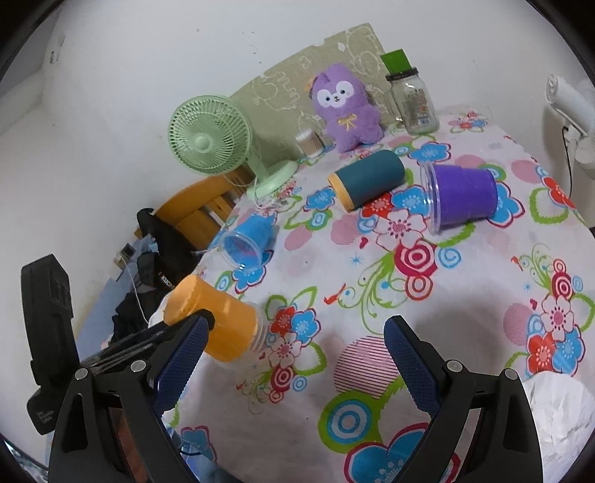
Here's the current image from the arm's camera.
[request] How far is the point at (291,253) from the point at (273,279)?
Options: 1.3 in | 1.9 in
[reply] 1.9 in
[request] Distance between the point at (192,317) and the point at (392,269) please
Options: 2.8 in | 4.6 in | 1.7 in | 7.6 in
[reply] 7.6 in
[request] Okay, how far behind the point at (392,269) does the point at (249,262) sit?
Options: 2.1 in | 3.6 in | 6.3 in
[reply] 6.3 in
